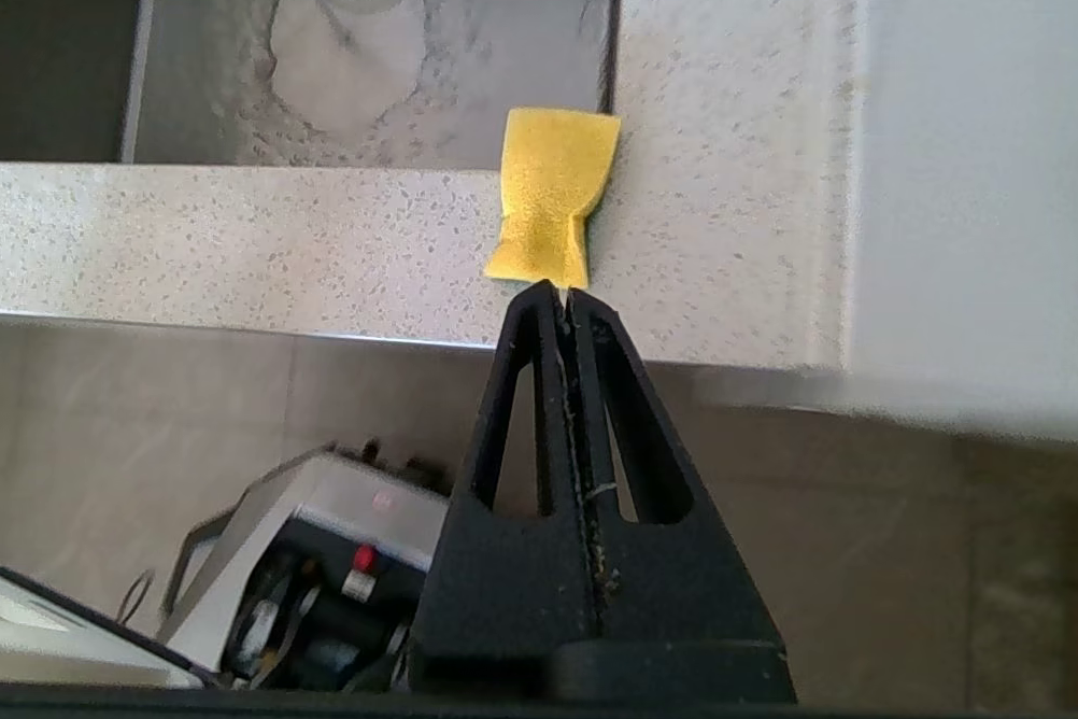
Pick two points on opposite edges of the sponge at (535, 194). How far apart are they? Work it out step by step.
Real size ~ 5.7 cm
Endpoints: (500, 189), (600, 204)
Apparent size = sqrt((600 - 500)**2 + (204 - 189)**2) = 101 px
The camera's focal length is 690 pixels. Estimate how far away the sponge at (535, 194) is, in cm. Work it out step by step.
Depth = focal length * real size / apparent size = 690 * 5.7 / 101 = 38.9 cm
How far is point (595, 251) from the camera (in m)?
0.40
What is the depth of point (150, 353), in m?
1.52
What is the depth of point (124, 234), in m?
0.46
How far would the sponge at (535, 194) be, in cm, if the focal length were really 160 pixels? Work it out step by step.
Depth = focal length * real size / apparent size = 160 * 5.7 / 101 = 9.0 cm
